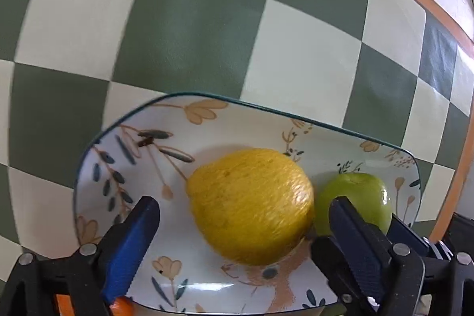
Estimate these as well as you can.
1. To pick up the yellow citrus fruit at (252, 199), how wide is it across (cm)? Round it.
6
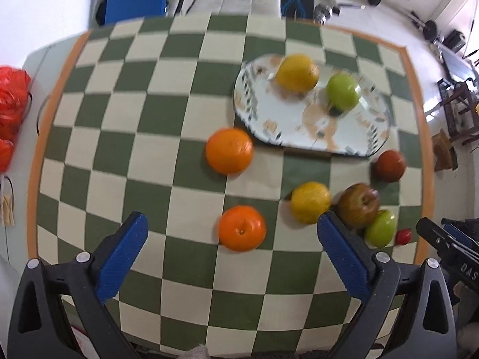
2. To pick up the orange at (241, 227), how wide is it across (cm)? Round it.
6
